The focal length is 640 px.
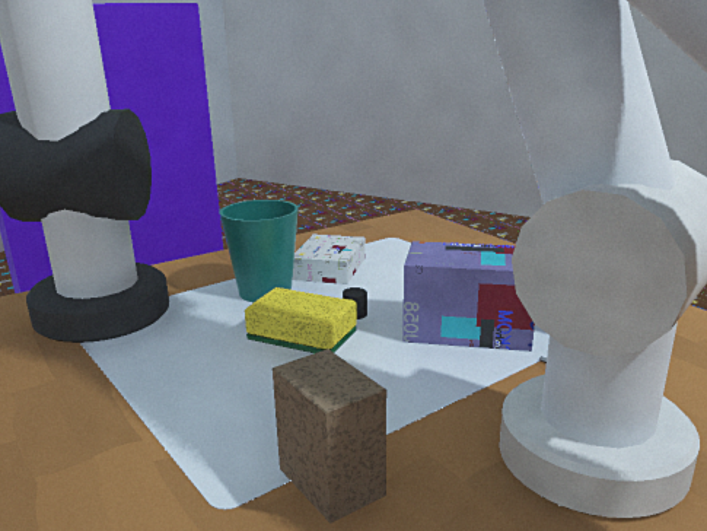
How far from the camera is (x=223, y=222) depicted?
0.661 m

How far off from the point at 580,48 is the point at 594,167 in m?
0.060

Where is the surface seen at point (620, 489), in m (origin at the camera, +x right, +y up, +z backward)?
(0.154, -0.130, -0.368)

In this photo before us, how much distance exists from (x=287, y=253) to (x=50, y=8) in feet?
0.985

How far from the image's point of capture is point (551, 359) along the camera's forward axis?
40.4 cm

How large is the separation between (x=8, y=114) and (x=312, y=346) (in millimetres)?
343

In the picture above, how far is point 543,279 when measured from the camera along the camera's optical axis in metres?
0.363

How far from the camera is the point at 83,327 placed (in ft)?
1.956

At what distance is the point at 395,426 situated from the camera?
0.470 m

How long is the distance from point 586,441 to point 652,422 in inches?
1.64

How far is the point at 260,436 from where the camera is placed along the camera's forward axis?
1.512ft

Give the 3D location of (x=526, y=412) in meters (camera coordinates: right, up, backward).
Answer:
(0.115, -0.098, -0.425)

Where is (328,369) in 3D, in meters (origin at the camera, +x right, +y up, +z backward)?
(-0.015, -0.064, -0.393)

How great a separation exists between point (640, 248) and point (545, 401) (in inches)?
5.34

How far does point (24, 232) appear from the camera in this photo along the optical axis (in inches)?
63.31

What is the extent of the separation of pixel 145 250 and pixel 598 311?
5.289 feet

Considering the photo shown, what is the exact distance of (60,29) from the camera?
536 mm

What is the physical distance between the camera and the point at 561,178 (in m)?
0.356
